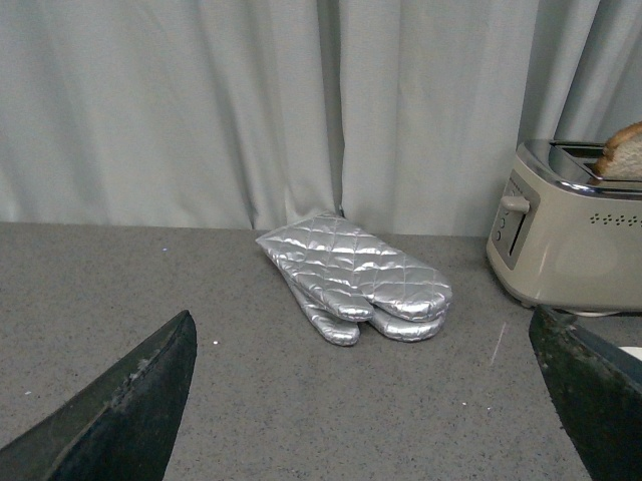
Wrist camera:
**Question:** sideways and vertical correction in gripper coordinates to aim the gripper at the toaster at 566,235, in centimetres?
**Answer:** right 27.3; down 15.1

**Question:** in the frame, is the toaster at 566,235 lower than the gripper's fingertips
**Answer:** no

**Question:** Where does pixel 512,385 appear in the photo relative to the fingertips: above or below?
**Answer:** below

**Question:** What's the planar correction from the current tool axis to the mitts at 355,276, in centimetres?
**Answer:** right 3.7; down 23.8

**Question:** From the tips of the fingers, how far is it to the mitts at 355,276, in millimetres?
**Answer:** 440

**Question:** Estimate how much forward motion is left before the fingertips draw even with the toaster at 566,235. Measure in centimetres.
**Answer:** 32.3

